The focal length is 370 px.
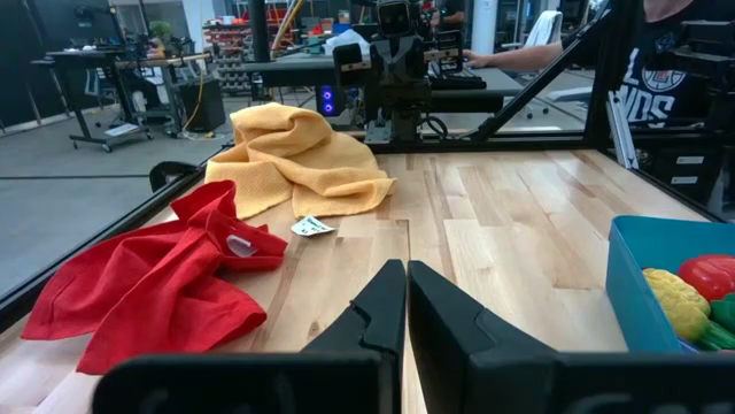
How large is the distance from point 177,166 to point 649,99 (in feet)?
3.15

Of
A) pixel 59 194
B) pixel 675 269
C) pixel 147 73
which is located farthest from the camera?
pixel 147 73

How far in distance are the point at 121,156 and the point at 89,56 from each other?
95.9 centimetres

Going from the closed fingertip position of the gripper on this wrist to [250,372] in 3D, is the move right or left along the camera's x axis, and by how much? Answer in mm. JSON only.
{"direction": "left", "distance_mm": 21}

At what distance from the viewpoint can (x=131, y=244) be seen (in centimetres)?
35.6

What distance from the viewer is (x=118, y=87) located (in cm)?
371.4

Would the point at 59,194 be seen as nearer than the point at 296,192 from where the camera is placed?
No

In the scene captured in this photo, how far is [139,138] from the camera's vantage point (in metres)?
4.04

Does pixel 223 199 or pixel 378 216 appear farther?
pixel 378 216

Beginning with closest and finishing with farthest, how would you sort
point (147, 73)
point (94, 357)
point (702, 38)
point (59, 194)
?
point (94, 357), point (702, 38), point (59, 194), point (147, 73)

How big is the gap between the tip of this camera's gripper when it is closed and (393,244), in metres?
0.32

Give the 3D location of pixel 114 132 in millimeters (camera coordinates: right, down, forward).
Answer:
(-2625, -793, 3770)

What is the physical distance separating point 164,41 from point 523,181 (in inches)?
167.25

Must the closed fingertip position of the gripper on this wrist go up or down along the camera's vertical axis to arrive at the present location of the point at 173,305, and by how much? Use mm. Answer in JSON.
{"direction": "down", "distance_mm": 58}

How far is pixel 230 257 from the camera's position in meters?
0.37

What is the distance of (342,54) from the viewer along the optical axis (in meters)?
0.55

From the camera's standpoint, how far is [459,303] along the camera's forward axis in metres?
0.08

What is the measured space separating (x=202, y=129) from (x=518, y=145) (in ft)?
13.42

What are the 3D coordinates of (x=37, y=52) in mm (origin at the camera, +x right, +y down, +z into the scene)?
(-3493, -1654, 3860)

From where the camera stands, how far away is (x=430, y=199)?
0.54 metres

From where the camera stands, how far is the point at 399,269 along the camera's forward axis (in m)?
0.10

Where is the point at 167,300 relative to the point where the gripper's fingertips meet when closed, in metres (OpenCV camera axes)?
(-0.174, 0.053, 0.187)

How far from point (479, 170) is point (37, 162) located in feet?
14.76

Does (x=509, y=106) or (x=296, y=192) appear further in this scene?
(x=509, y=106)

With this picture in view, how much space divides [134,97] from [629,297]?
15.553 ft

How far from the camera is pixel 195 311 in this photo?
315 mm

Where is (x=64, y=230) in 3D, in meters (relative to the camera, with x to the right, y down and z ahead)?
(-1.964, 0.130, 2.361)
